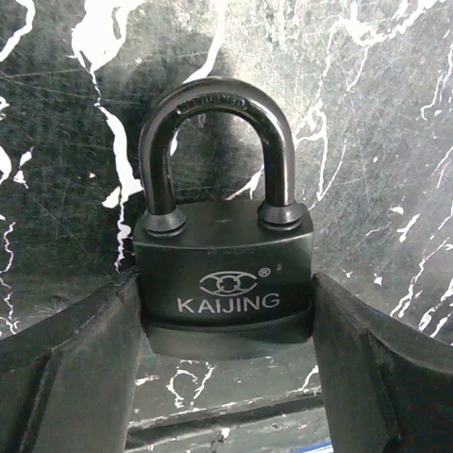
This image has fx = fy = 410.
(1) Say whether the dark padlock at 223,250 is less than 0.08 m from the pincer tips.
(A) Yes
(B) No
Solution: (A)
